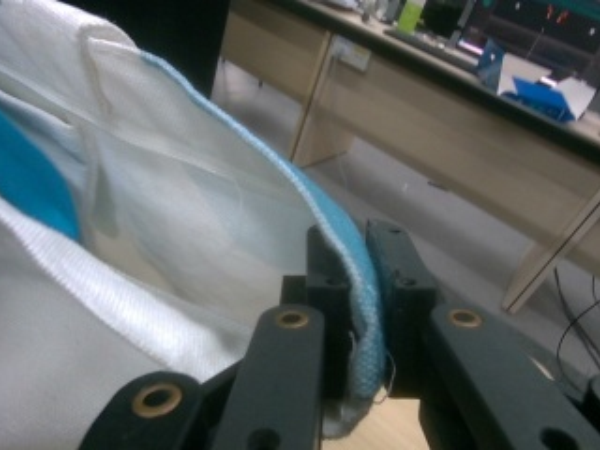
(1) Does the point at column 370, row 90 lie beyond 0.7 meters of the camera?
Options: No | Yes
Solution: Yes
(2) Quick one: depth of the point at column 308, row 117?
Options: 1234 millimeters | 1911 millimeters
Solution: 1911 millimeters
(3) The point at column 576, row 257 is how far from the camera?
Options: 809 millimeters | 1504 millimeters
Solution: 1504 millimeters
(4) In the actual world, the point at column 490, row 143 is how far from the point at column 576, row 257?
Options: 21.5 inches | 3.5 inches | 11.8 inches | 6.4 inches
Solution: 21.5 inches
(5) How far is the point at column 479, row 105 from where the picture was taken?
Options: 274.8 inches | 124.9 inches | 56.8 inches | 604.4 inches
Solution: 56.8 inches
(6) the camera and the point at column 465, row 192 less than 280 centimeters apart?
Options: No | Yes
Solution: Yes
